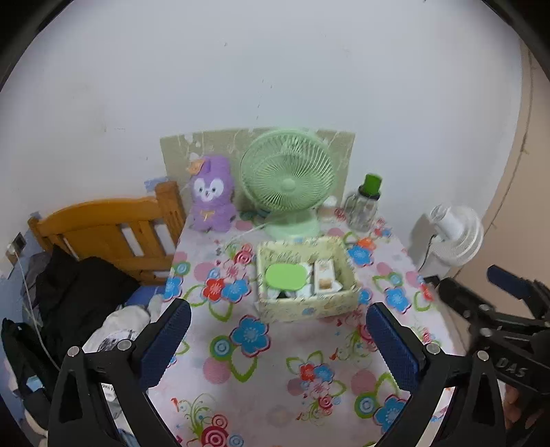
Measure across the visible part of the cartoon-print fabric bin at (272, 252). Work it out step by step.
Actual size: about 17.7 cm
Edges: (304, 239), (310, 318)
Size in the image = sqrt((310 - 304)^2 + (318 - 239)^2) = 79 px
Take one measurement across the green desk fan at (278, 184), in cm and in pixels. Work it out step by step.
Actual size: about 20.6 cm
Edges: (242, 184), (332, 184)
Size in the image = 332 - 242 = 90 px
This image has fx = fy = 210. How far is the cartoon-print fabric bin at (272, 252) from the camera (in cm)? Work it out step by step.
Depth = focal length * actual size / size in the image = 210 * 17.7 / 79 = 47.1 cm
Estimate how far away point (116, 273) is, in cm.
74.6
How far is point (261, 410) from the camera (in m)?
0.291
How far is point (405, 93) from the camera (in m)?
0.470
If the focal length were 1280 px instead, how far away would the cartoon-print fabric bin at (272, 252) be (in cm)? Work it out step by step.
Depth = focal length * actual size / size in the image = 1280 * 17.7 / 79 = 286.8 cm
